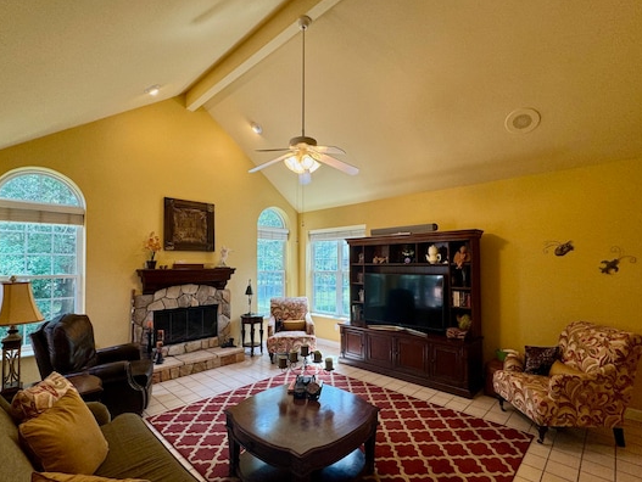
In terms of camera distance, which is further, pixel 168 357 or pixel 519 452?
pixel 168 357

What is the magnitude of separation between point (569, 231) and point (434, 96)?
2150 millimetres

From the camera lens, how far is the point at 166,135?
5.07m

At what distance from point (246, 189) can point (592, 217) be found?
4971mm

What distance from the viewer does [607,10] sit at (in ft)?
8.30

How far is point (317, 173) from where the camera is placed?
5.58 m

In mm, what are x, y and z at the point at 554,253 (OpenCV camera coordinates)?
(2702, 157, 3819)

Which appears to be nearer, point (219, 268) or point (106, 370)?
point (106, 370)

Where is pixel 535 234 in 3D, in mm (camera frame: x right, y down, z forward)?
(2568, -70, 3971)

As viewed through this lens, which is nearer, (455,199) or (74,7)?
(74,7)

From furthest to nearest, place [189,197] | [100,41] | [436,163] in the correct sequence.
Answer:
[189,197] → [436,163] → [100,41]

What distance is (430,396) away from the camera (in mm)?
3846

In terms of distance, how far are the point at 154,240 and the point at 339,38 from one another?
348 centimetres

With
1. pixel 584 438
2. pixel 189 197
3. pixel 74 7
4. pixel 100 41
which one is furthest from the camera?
pixel 189 197

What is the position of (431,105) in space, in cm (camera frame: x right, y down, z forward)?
(123, -150, 376)

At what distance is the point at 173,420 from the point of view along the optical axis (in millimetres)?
3177

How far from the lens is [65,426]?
1.60 metres

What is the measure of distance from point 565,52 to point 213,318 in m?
5.43

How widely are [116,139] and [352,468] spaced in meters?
4.89

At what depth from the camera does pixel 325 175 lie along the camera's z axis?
18.2 ft

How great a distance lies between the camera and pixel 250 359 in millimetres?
5200

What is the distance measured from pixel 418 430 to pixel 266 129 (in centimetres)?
450

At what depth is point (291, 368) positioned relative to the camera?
14.9 ft
